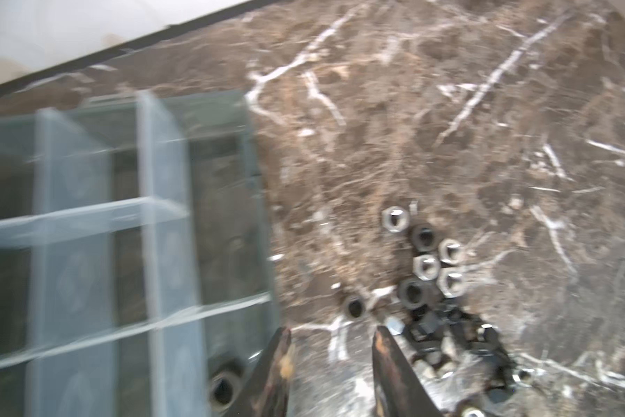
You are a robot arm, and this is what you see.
**Is the silver nut located at <394, 215> less than 4 inches from where the fingers end?
A. No B. Yes**
A.

